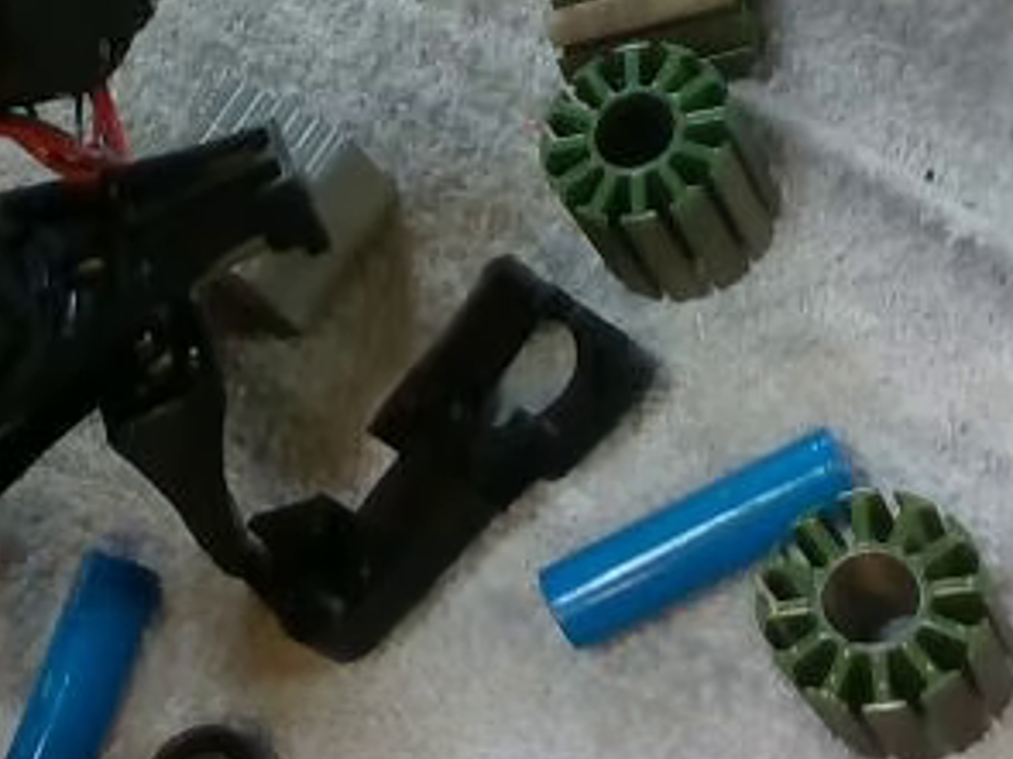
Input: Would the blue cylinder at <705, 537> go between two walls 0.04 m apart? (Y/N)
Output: Y
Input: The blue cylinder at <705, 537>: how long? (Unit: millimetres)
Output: 62 mm
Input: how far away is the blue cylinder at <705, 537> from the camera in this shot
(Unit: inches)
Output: 15.6 in
